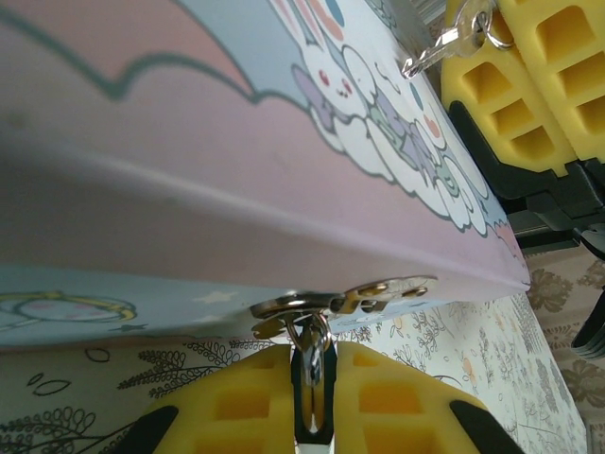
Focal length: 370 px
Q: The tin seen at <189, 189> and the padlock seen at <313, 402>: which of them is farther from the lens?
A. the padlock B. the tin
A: A
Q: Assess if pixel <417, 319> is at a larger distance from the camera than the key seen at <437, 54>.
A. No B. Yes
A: B
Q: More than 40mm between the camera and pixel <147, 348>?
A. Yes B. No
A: A
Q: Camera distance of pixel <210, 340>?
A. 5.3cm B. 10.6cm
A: B
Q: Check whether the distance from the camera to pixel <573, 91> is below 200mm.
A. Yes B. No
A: A
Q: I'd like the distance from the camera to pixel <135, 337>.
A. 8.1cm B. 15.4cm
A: A
